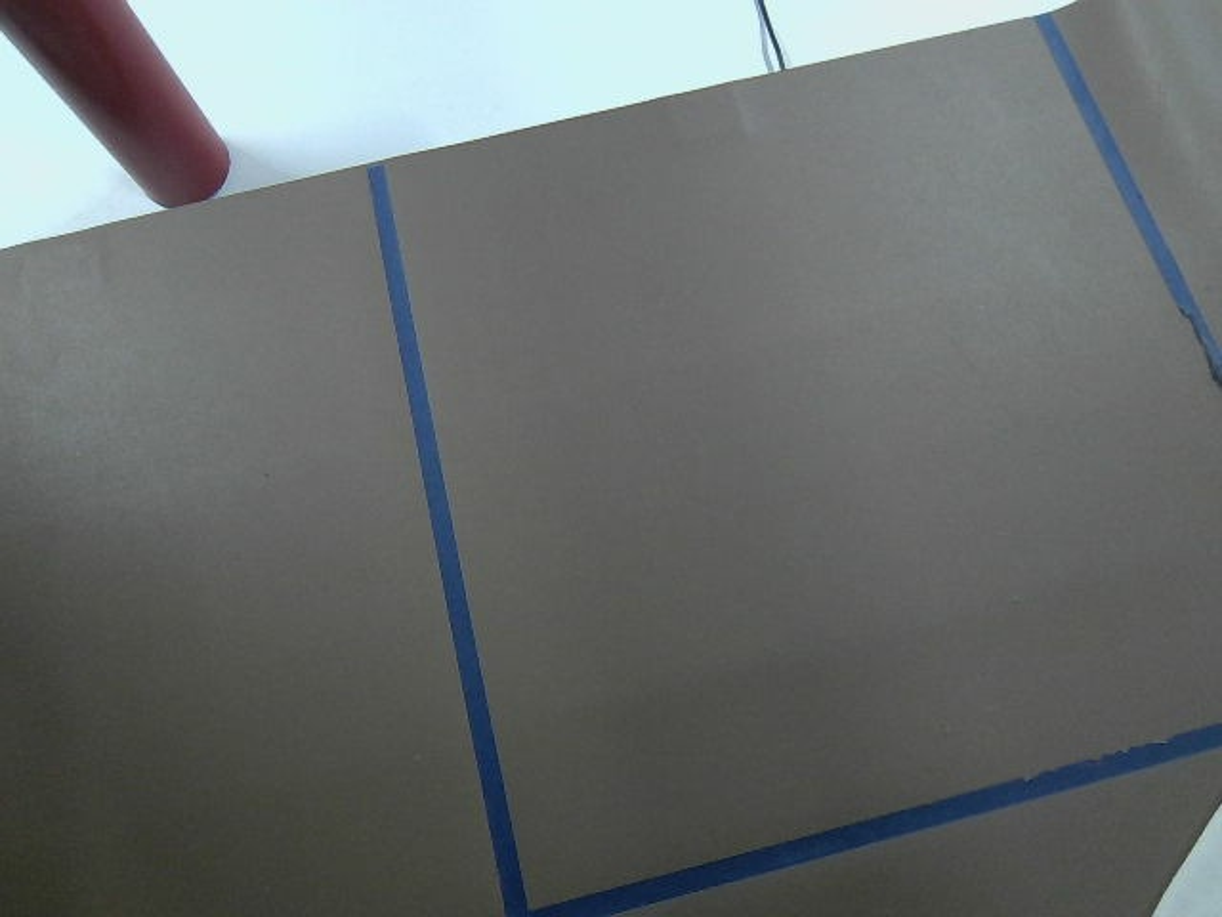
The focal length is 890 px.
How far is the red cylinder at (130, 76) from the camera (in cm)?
51.8
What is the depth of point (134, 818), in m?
0.401
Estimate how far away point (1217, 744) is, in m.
0.398
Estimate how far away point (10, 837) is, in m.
0.400
